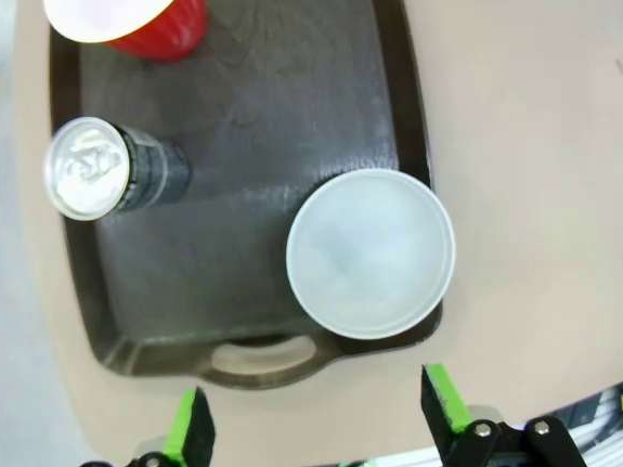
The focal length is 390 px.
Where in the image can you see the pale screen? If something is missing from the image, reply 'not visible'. not visible
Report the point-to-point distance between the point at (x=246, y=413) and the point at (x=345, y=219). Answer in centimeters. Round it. 20 cm
